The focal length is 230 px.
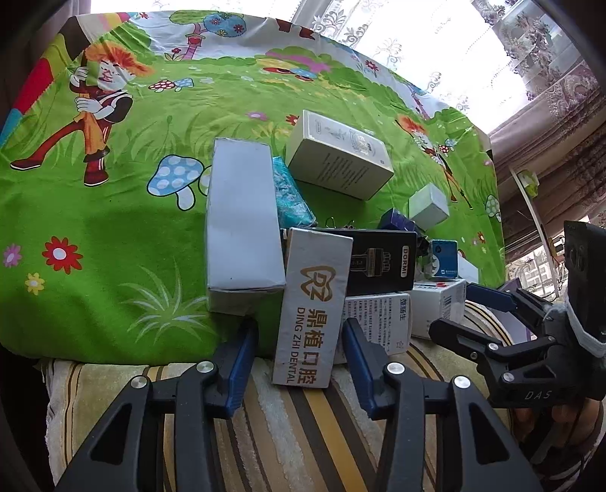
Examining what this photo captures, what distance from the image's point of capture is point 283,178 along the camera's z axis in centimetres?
17.1

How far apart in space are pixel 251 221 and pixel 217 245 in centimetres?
2.0

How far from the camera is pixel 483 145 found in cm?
39.2

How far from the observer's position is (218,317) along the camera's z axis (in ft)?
0.479

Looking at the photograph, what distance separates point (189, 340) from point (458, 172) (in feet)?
1.965

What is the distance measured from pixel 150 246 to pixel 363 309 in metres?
0.147

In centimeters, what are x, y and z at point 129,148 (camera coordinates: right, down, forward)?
(-16.1, -10.8, 15.8)

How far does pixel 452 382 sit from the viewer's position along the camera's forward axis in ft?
0.200

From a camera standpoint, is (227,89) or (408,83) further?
(408,83)

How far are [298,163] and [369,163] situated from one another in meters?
0.064

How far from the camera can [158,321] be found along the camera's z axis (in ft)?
0.421

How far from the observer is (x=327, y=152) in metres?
0.181

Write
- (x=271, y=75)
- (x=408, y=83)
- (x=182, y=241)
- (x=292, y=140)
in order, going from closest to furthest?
(x=182, y=241)
(x=292, y=140)
(x=271, y=75)
(x=408, y=83)

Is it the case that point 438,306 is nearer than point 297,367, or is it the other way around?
point 297,367

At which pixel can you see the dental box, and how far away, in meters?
(314, 303), 0.107 meters

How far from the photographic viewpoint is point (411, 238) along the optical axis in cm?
13.5

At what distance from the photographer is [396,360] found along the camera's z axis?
138 mm

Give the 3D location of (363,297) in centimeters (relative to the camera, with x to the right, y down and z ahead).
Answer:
(3.7, 2.0, 12.8)
